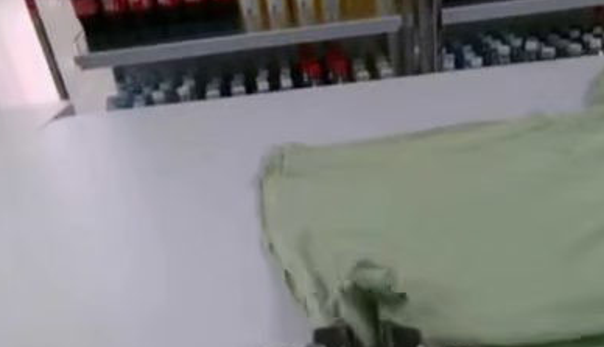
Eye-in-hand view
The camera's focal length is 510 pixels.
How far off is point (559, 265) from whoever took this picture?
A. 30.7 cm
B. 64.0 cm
A.
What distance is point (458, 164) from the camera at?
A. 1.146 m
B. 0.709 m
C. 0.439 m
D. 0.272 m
C.
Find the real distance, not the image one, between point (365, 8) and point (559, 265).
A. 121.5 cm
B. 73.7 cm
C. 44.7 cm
A.
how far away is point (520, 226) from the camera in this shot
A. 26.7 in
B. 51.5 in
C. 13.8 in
C.
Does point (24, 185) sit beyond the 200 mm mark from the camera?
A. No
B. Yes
B.
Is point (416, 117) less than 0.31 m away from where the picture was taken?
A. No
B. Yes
A.
